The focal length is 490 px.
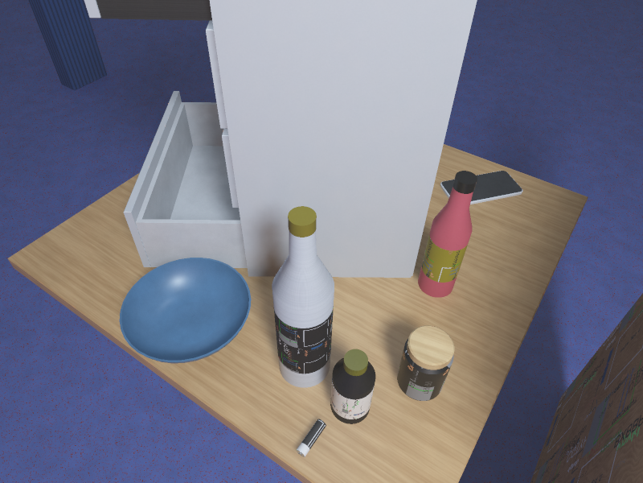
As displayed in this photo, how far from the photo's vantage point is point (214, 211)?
94.1 centimetres

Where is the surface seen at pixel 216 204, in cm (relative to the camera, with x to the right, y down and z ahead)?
(-20.5, -7.2, 95.4)

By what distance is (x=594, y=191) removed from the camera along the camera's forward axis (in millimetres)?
2082

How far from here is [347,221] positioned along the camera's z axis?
750mm

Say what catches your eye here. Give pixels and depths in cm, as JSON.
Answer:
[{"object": "bowl", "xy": [185, 310], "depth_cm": 78.6}, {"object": "jar", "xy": [425, 362], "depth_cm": 62.0}, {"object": "bottle", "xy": [448, 239], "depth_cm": 72.0}]

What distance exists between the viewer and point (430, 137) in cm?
64.0

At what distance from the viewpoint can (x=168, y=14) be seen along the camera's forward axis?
1.768 feet

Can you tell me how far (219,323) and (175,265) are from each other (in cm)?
12.3

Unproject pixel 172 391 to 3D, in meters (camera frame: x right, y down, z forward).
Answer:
(-0.434, 0.436, 1.419)

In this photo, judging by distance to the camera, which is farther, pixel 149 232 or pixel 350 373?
pixel 149 232

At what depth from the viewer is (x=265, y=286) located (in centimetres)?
82.8

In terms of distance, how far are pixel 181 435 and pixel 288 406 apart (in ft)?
2.593

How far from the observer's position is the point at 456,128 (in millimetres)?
2405

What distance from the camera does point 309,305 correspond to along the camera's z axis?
56.5 cm

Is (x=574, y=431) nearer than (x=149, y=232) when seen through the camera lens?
No

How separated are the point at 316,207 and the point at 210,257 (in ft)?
0.717

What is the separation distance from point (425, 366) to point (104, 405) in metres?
1.112
